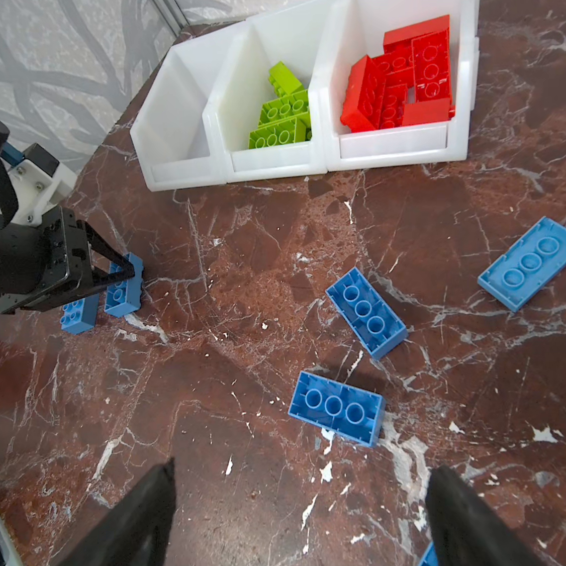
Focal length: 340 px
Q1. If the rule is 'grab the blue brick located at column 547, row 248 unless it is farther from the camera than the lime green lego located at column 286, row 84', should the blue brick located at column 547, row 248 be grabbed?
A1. yes

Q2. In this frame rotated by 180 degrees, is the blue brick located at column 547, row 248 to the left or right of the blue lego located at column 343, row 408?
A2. left

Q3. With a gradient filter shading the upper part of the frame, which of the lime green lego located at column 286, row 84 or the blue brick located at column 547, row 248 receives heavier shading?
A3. the lime green lego

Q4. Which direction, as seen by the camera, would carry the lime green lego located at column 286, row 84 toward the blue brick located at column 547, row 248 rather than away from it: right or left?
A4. right

